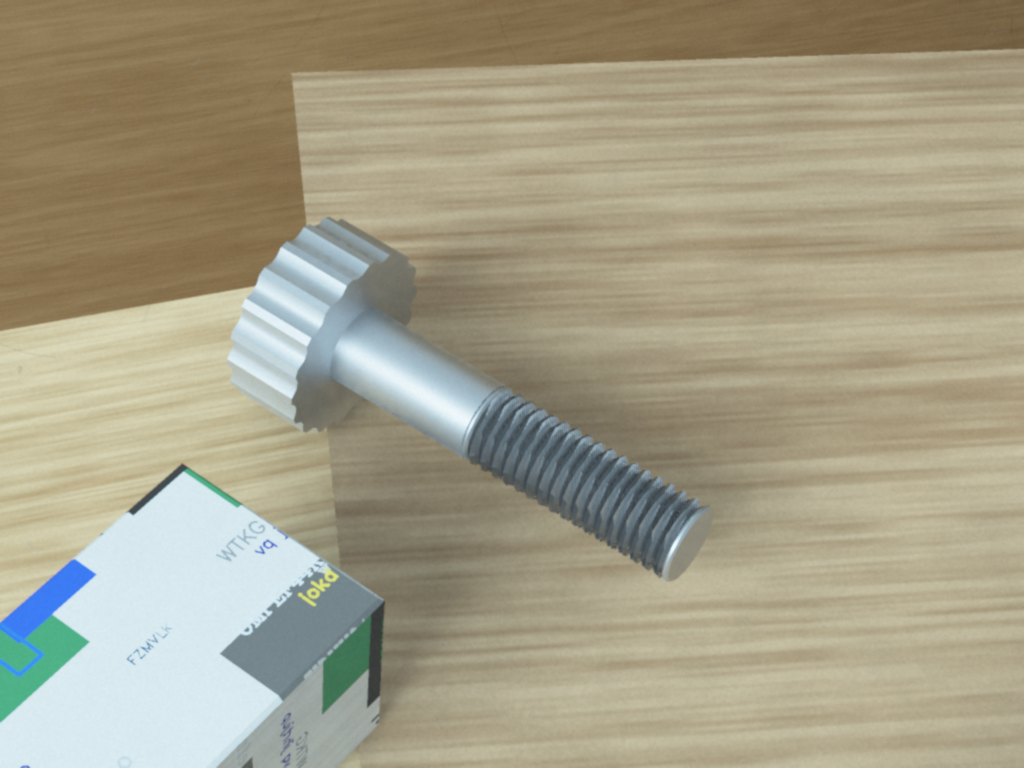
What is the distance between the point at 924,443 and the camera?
1.587 feet

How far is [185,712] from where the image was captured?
386 mm

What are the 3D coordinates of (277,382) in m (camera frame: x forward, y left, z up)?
(0.454, 0.043, 0.000)

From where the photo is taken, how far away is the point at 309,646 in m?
0.396

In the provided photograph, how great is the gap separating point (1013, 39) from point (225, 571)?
2.337 feet

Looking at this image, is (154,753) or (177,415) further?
(177,415)

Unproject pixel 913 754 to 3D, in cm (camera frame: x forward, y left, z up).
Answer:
(43.6, -7.1, -6.6)

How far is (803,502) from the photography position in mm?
472

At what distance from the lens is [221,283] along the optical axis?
3.312ft

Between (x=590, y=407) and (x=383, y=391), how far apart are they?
0.049 meters

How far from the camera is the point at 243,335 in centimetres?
45.3

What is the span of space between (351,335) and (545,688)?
0.075 m

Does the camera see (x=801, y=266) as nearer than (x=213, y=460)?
No

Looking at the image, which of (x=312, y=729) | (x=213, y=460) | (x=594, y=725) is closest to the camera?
(x=312, y=729)

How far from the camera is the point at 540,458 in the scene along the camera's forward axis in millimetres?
444

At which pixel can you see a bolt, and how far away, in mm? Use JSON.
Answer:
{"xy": [362, 348], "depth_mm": 456}

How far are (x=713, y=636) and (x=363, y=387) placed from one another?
0.079m

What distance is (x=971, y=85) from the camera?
55.4cm
